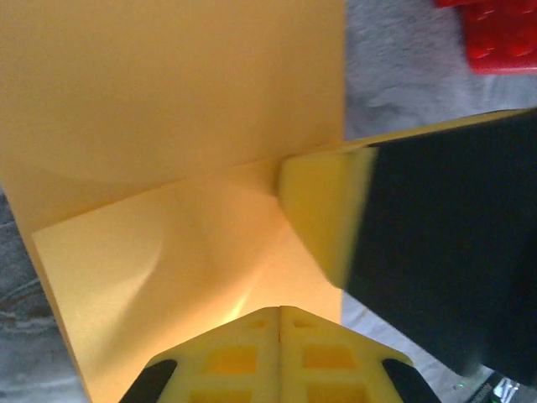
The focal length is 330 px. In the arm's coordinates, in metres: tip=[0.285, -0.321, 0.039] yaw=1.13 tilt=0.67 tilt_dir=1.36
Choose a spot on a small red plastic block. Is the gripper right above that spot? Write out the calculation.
Small red plastic block: at (500, 27)
Where the gripper would land: (235, 291)
Error right in the picture ~ 0.119 m
Error up in the picture ~ 0.089 m
Picture right, in the arm's axes = (cos(yaw), sin(yaw)) = (cos(1.13), sin(1.13)) = (0.427, 0.904)
Picture up, in the arm's axes = (-sin(yaw), cos(yaw)) = (-0.904, 0.427)
Move = error right * picture right + error up * picture up = 0.119 * (0.427, 0.904) + 0.089 * (-0.904, 0.427) = (-0.030, 0.146) m
New position = tip + move = (0.285, -0.321) + (-0.030, 0.146) = (0.255, -0.175) m
Length of the move = sqrt((-0.030)**2 + 0.146**2) = 0.149 m
Lined up (within 0.02 m)? 0.149 >= 0.02, so no
